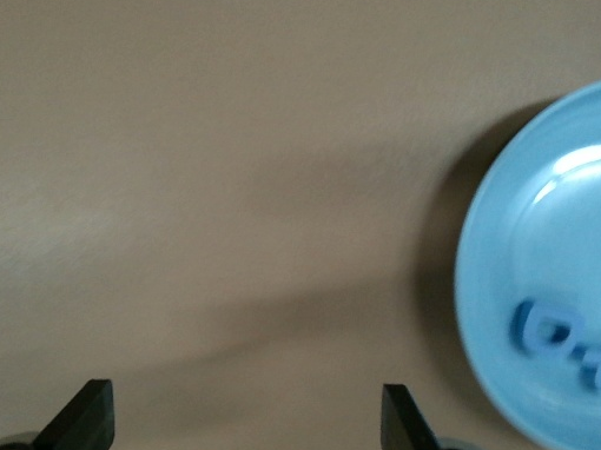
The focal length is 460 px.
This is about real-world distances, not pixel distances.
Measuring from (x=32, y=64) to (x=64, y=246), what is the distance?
0.307 feet

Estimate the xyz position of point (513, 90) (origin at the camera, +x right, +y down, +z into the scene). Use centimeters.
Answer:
(11.2, -7.1, 24.7)

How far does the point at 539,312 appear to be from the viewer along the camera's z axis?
24.6 centimetres

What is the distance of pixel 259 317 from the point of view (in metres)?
0.241

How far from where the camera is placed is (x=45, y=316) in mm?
230

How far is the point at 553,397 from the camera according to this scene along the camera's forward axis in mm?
250

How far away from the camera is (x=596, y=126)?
23.9cm

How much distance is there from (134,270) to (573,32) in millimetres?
263

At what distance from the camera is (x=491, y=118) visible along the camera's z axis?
0.247 m

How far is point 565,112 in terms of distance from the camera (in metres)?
0.229

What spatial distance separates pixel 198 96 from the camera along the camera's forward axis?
232mm

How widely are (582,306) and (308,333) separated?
0.150m

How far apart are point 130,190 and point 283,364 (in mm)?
122

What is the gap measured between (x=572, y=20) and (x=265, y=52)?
0.163 metres

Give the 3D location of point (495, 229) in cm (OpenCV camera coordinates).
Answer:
(10.1, 0.2, 24.2)

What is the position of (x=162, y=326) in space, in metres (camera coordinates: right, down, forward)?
(-0.073, 0.054, 0.237)

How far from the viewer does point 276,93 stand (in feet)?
0.773

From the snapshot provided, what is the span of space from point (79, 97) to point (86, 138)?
0.82 inches

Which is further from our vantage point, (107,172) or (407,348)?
(407,348)
